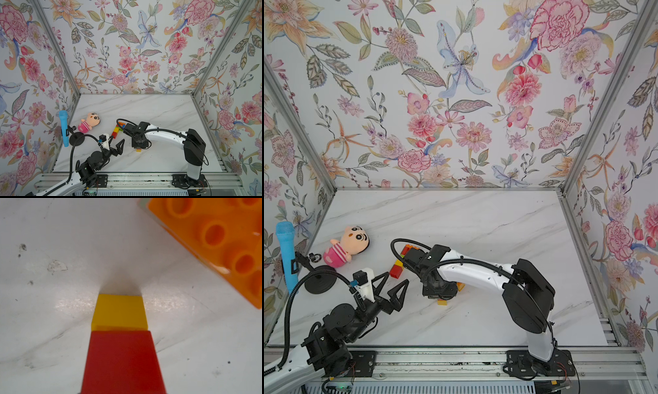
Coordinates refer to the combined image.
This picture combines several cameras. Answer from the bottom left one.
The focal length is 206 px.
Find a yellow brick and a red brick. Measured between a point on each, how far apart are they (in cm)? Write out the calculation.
Yellow brick: pixel (120, 314), depth ≈ 12.1 cm
Red brick: pixel (123, 368), depth ≈ 8.3 cm
Difference in the image plane ≈ 1.6 cm
Depth difference = 12.1 - 8.3 = 3.8 cm
Distance = √(difference in the image plane² + depth difference²) = √(1.6² + 3.8²) = 4.1 cm
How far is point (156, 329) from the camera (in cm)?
15.8
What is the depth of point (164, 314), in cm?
15.4
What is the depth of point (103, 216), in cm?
12.8
